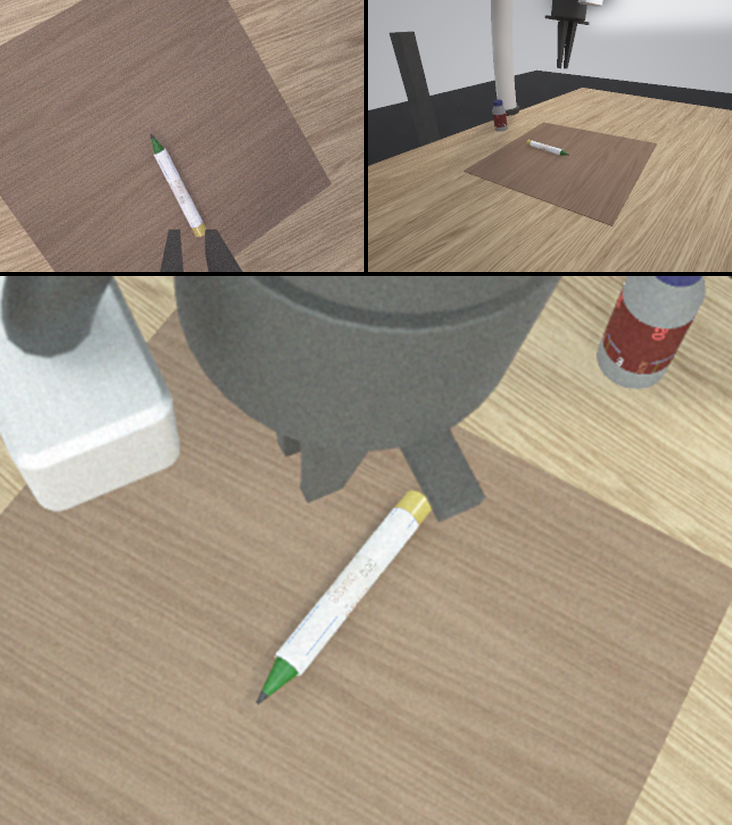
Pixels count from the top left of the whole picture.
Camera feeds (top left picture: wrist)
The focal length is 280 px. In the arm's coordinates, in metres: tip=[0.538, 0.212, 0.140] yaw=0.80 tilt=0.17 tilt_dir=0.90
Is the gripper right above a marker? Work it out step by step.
Marker: at (178, 188)
Going straight down, the gripper lands at: (149, 155)
Offset right in the image ~ 0.035 m
Offset up in the image ~ -0.037 m
Image right, in the arm's axes = (cos(yaw), sin(yaw)) = (cos(0.80), sin(0.80)) = (0.697, 0.717)
Image up, in the arm's axes = (-sin(yaw), cos(yaw)) = (-0.717, 0.697)
Move = offset right * image right + offset up * image up = 0.035 * (0.697, 0.717) + (-0.037) * (-0.717, 0.697) = (0.051, -0.001) m
Target = tip + move = (0.538, 0.212) + (0.051, -0.001) = (0.589, 0.211) m
Length of the move = sqrt(0.051**2 + (-0.001)**2) = 0.051 m
Lined up (within 0.02 m)? 0.051 >= 0.02, so no
